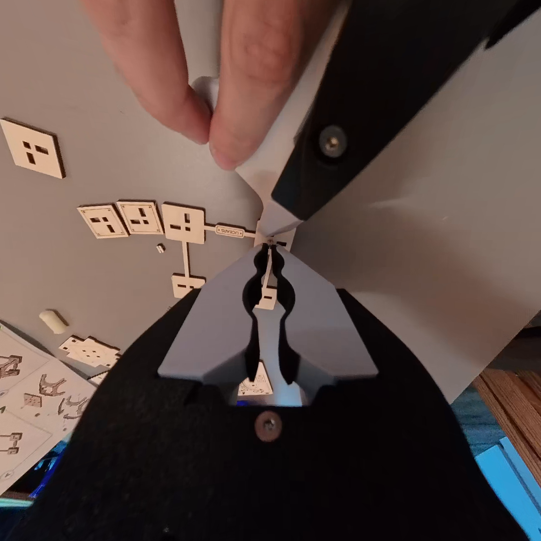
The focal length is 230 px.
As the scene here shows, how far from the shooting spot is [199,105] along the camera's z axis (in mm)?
71

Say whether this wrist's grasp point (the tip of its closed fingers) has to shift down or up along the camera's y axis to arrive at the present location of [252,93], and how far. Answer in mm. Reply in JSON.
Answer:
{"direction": "up", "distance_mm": 28}

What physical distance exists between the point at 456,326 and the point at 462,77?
0.202 meters

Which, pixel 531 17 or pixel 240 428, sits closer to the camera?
pixel 240 428

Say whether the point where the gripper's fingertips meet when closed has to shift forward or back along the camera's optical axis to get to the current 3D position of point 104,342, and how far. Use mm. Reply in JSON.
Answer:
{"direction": "forward", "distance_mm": 90}

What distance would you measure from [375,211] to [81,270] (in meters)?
0.219

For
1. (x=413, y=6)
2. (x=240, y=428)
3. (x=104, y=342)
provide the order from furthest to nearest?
(x=104, y=342), (x=240, y=428), (x=413, y=6)

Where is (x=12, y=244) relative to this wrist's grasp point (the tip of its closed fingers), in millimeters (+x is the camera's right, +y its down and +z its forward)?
(-183, -4, 8)

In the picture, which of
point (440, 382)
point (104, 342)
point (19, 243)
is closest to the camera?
point (19, 243)

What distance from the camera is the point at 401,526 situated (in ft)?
0.124

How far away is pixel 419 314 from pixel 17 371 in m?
0.404

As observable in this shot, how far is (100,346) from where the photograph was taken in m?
0.243

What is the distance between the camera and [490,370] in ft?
2.161

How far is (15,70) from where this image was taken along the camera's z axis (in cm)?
10.1

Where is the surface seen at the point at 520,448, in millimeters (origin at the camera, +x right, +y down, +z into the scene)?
(647, 459, 587)

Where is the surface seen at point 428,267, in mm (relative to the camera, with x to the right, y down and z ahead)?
(117, -2, 169)

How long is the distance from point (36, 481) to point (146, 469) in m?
2.544

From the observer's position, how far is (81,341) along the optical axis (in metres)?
0.237

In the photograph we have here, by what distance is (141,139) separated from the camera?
0.117 meters

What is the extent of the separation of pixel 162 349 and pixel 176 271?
0.115 metres

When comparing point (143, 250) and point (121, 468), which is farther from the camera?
point (143, 250)

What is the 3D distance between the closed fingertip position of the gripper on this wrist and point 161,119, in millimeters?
96

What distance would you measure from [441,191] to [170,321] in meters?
0.158

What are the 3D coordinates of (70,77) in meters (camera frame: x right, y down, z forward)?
(-0.090, -0.087, 0.102)

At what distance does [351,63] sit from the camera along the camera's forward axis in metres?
0.032

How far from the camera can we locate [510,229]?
0.147 m

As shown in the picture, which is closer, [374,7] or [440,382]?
[374,7]
